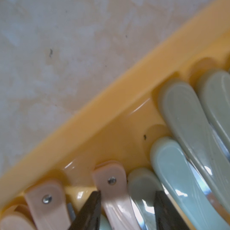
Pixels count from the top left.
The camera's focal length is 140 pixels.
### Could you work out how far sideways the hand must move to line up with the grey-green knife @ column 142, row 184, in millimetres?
right 13 mm

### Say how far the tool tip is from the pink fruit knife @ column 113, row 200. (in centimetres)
0.7 cm

